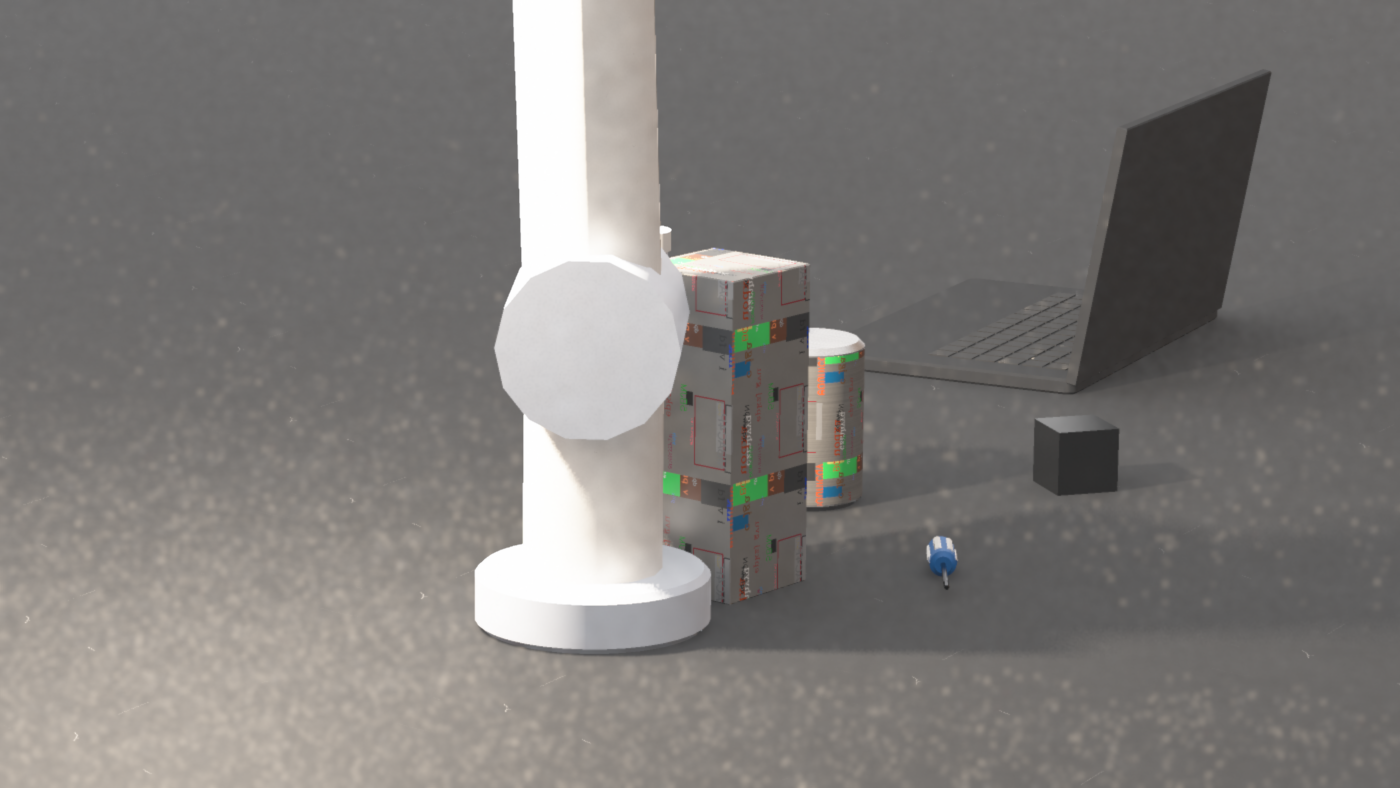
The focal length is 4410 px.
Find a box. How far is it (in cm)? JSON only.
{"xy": [740, 423], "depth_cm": 267.3}
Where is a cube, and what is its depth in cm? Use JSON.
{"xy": [1076, 455], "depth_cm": 296.3}
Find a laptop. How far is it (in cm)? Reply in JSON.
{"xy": [1131, 269], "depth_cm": 329.8}
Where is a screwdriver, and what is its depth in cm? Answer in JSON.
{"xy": [942, 558], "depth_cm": 275.3}
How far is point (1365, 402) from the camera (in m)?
3.247
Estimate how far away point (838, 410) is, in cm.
290.4
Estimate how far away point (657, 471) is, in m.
2.616
